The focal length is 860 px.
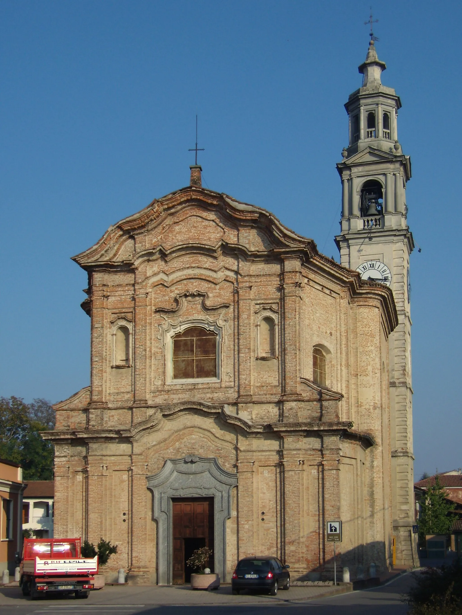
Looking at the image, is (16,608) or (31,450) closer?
(16,608)

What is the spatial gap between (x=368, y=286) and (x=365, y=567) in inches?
443

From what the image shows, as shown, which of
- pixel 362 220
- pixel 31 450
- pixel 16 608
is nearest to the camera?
pixel 16 608

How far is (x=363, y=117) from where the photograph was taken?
5462cm

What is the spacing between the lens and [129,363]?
3192cm

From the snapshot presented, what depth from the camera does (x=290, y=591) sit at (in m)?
26.7

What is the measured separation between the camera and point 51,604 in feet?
79.6

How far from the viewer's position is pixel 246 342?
3091 centimetres

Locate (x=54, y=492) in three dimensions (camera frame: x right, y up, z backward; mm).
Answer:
(-6427, -6751, -31438)

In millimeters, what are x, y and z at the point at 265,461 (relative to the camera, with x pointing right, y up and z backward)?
(1195, -5324, -29828)

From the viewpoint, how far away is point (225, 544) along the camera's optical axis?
96.1 ft

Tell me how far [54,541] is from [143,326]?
826 cm

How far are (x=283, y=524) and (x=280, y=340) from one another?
6.39 meters

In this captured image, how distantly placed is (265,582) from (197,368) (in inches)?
343

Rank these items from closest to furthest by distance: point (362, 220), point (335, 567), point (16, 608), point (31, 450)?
point (16, 608), point (335, 567), point (362, 220), point (31, 450)

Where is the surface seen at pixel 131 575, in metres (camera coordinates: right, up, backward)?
(-3.42, -9.19, -29.61)

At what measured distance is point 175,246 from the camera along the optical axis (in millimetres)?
32031

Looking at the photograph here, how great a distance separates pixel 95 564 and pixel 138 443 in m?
5.68

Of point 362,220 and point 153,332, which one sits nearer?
point 153,332

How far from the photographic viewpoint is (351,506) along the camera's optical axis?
31250 mm

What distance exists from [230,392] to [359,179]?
26.0 m

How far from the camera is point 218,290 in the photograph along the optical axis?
31797mm
